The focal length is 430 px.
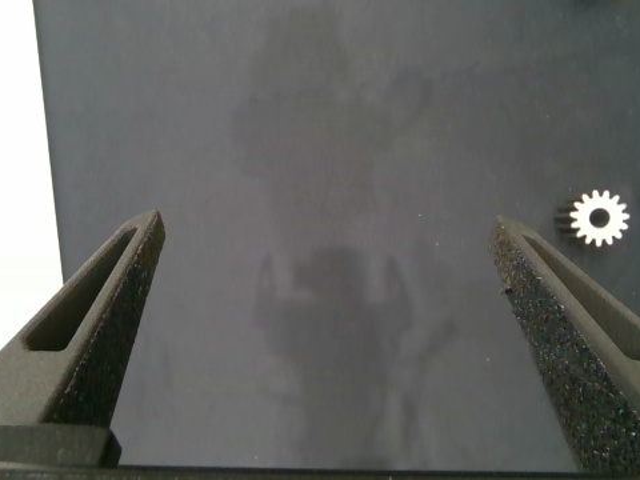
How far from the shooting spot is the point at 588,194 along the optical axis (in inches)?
14.30

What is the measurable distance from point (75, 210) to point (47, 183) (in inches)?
1.42

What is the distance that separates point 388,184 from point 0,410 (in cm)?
33.2

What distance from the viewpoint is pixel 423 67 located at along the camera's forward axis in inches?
14.46

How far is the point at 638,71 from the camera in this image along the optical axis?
0.36 m

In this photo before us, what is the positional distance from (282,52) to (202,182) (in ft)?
0.43

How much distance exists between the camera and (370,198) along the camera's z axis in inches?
14.55

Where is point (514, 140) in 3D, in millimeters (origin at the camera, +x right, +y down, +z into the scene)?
(159, -82, 366)

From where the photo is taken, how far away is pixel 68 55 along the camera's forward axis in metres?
0.37

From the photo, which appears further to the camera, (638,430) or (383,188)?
(383,188)

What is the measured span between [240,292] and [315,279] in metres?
0.07

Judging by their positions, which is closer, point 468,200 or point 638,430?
point 638,430

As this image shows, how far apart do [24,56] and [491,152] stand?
421 millimetres

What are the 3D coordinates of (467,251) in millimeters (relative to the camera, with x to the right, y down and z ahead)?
(121, 9, 367)

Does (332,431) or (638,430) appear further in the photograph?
(332,431)

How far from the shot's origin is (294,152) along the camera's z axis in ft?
1.22

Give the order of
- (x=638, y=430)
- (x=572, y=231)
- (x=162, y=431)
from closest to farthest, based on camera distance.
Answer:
(x=638, y=430) → (x=572, y=231) → (x=162, y=431)

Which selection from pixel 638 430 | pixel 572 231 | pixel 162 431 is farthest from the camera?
pixel 162 431

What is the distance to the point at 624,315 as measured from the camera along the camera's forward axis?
0.298 feet

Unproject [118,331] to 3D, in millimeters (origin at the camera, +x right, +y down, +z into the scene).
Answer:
(-43, 19, 88)

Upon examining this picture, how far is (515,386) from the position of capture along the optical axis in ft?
1.20

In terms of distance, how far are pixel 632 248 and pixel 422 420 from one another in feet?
0.72

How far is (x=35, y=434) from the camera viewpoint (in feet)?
0.19
